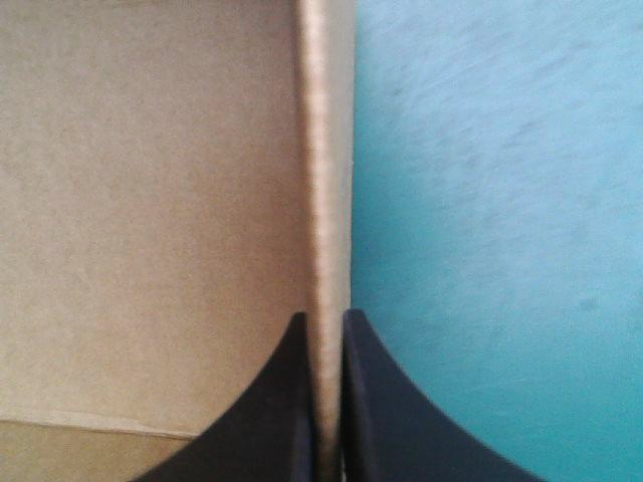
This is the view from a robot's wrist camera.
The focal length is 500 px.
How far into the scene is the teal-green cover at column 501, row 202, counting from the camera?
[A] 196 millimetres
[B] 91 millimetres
[A]
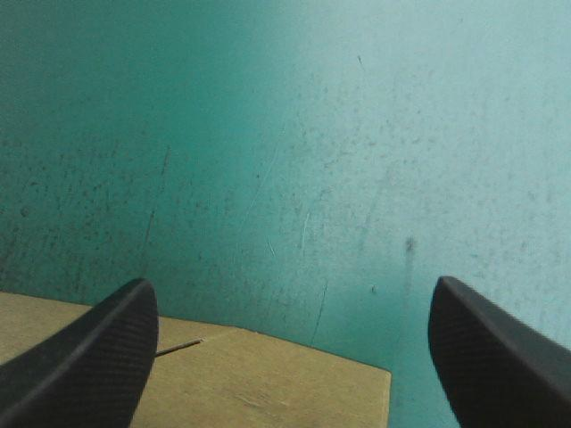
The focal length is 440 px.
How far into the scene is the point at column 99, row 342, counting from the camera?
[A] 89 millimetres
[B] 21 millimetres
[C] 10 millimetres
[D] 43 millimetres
[A]
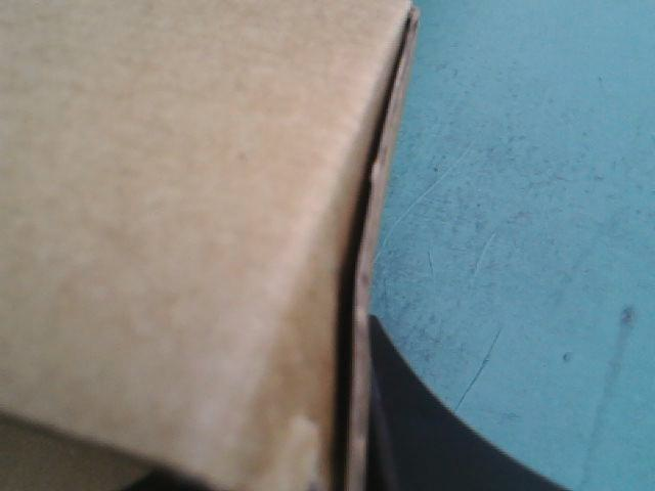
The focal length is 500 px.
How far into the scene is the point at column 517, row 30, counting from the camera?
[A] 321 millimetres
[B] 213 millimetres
[A]
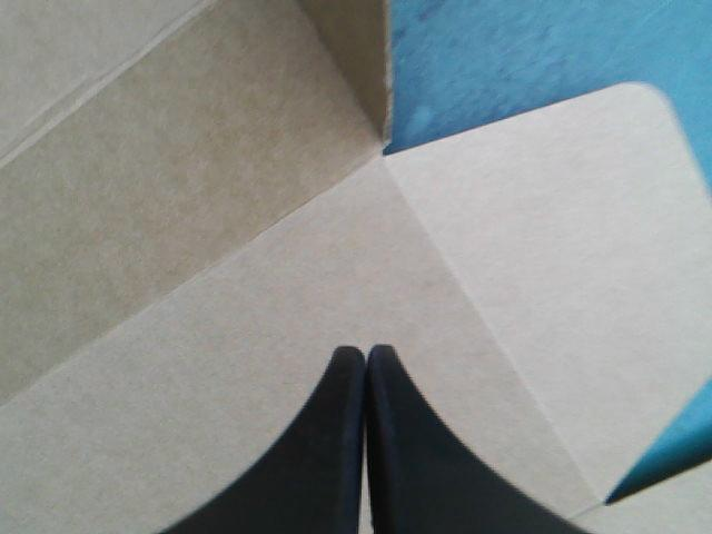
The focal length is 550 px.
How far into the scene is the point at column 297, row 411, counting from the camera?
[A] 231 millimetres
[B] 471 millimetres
[A]
